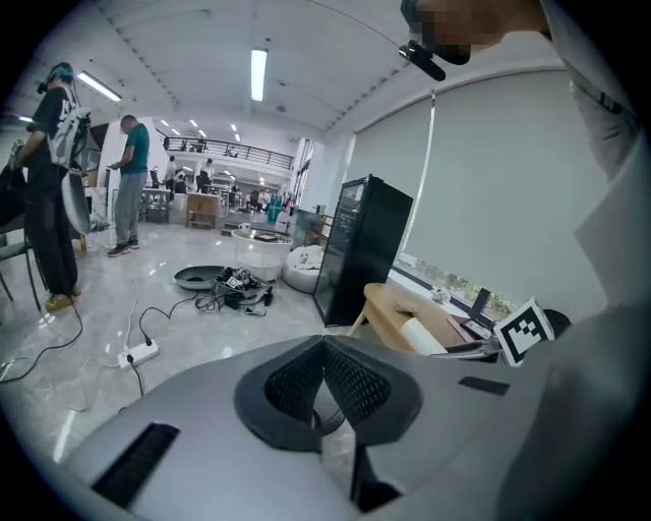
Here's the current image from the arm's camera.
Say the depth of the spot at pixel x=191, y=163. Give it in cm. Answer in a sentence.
The spot at pixel x=191, y=163 is at a depth of 431.9 cm.
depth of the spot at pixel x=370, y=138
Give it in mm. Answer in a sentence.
The spot at pixel x=370, y=138 sits 2035 mm from the camera.
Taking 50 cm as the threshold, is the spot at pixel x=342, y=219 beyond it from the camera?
yes
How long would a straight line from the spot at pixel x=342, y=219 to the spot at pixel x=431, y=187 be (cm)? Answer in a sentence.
The 3D distance between the spot at pixel x=342, y=219 and the spot at pixel x=431, y=187 comes to 97.4 cm.
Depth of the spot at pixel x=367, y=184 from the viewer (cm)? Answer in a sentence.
The depth of the spot at pixel x=367, y=184 is 81.2 cm.
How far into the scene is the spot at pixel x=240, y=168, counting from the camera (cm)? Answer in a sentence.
The spot at pixel x=240, y=168 lies at roughly 547.7 cm from the camera.
